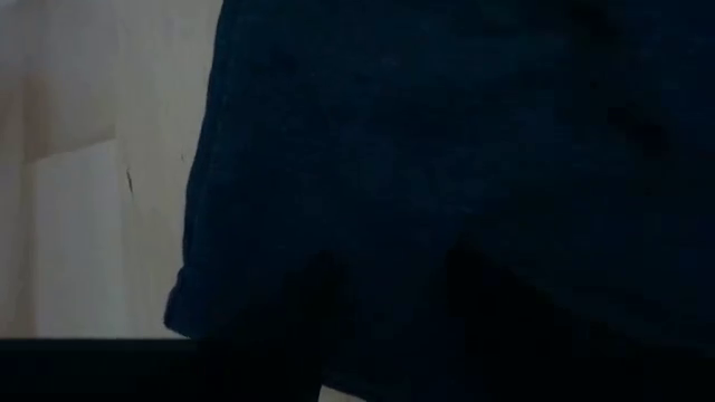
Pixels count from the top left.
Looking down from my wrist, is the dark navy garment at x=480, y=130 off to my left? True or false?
False.

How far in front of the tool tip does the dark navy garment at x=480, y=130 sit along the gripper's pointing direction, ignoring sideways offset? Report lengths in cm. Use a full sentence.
In the pointing direction, the distance still to close between the jaws and the dark navy garment at x=480, y=130 is 1.6 cm.

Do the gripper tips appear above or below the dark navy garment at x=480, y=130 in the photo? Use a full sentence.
In the photo, the gripper tips are below the dark navy garment at x=480, y=130.

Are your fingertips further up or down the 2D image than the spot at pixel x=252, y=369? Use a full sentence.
The fingertips are further up in the 2D image.

